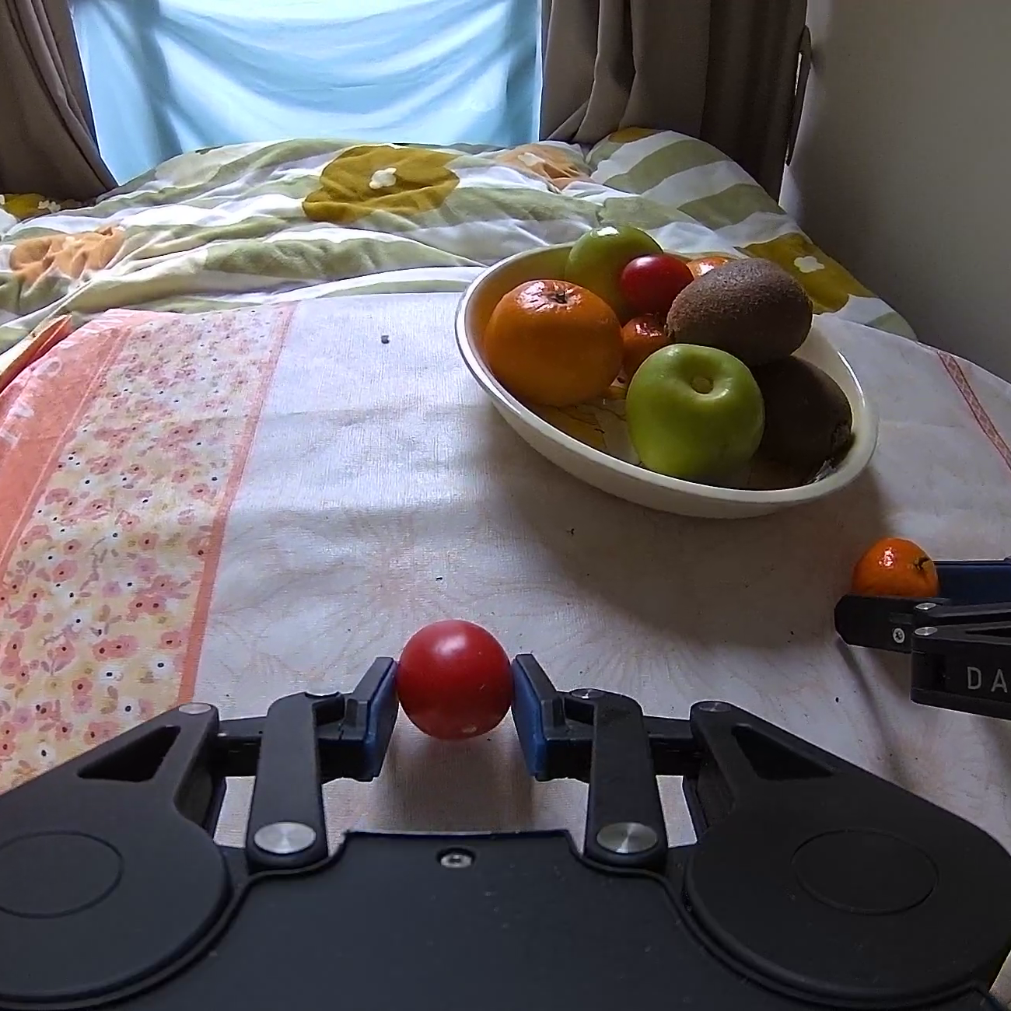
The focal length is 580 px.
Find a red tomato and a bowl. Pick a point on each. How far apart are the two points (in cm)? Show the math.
Red tomato: pixel (454, 675), depth ≈ 13.6 cm
Bowl: pixel (613, 475), depth ≈ 18.8 cm
Offset in the image plane ≈ 7.5 cm
Depth offset = 18.8 - 13.6 = 5.2 cm
Straight-line distance = √(offset in the image plane² + depth offset²) = √(7.5² + 5.2²) = 9.1 cm
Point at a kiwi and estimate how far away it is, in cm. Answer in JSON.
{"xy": [747, 310], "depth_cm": 19.0}
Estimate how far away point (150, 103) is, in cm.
101.7
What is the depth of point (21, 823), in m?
0.05
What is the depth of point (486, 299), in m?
0.26
